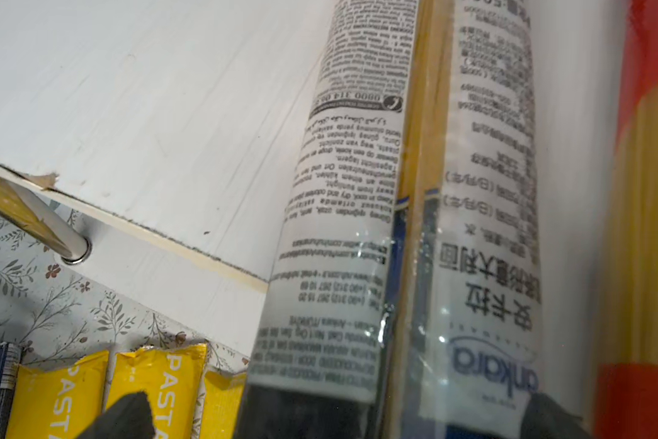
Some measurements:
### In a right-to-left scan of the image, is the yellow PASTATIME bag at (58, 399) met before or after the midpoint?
After

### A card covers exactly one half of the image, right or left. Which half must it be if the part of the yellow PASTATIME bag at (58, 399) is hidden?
Left

